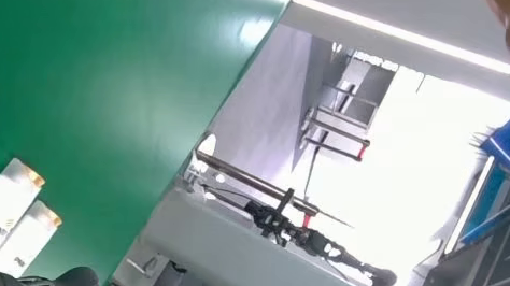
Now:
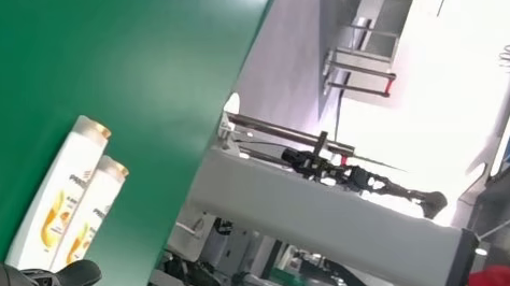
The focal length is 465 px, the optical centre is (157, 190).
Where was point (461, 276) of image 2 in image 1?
out of view
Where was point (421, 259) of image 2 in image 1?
out of view
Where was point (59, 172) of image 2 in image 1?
out of view
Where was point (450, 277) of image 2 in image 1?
out of view
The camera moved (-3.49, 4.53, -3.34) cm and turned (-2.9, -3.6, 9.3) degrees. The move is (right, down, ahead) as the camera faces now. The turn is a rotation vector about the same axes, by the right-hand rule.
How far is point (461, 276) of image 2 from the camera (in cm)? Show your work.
In image 1: out of view, so can't triangulate
Depth by eye ≈ 130.8 cm
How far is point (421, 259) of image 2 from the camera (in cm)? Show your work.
In image 1: out of view, so can't triangulate
Depth by eye ≈ 133.7 cm
